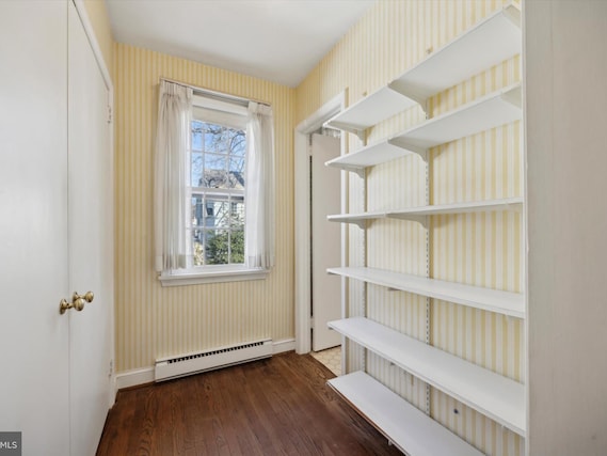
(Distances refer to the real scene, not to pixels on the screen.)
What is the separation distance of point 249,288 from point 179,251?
0.74 m

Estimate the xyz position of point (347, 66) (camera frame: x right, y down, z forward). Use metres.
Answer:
(0.33, -1.26, 2.05)

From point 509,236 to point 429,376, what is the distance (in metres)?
0.66

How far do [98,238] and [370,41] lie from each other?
2.19m

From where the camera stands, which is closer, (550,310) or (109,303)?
(550,310)

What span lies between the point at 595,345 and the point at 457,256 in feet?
1.88

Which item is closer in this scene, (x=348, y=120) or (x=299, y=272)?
(x=348, y=120)

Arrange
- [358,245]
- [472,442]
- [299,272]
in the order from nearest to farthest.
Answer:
[472,442]
[358,245]
[299,272]

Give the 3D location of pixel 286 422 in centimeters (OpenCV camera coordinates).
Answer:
(-12, 126, 169)

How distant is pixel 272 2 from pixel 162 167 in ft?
4.70

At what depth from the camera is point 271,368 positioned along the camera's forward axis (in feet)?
7.70

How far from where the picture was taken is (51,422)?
31.9 inches

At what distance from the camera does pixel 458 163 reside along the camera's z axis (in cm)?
131

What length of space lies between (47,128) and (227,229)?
5.70ft

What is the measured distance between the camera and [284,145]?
270cm

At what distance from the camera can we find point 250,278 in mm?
2512

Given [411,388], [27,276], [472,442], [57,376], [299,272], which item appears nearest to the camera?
[27,276]

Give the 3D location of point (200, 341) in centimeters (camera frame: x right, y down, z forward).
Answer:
(-93, 101, 227)

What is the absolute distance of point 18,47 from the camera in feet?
2.20

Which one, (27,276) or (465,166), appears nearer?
(27,276)

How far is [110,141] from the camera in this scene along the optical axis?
1792mm

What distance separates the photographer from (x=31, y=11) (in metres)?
0.73

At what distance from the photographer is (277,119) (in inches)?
105
